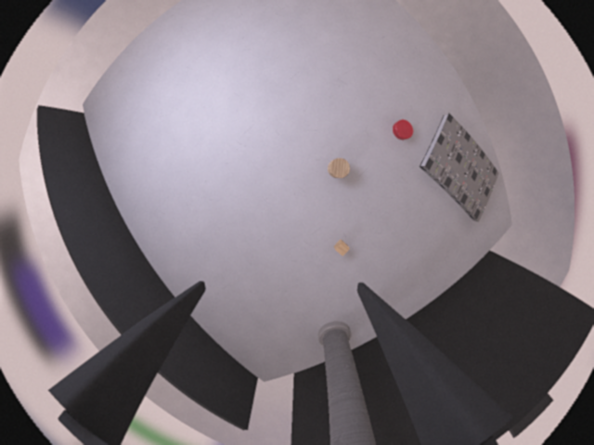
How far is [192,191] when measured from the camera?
1.405 ft

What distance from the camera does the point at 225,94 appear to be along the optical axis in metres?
0.380

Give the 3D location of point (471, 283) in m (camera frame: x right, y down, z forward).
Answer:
(0.697, 0.242, 0.585)

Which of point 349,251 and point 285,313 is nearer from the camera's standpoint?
point 349,251

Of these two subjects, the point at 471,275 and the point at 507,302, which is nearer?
the point at 507,302

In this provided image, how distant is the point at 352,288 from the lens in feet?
1.549

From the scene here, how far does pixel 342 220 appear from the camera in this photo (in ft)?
1.432

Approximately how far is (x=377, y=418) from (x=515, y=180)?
2416 mm

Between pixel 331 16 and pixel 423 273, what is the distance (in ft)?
2.340

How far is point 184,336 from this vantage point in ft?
1.557

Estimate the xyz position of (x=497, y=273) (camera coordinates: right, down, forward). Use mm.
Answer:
(784, 198, 515)

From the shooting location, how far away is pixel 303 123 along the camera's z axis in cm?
39.5

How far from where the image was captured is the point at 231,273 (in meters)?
0.469

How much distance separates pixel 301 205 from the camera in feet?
1.416

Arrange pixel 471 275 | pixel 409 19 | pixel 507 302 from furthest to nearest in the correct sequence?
pixel 471 275 > pixel 507 302 > pixel 409 19

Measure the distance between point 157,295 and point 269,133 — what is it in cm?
53.7

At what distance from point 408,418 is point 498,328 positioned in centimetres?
38.8
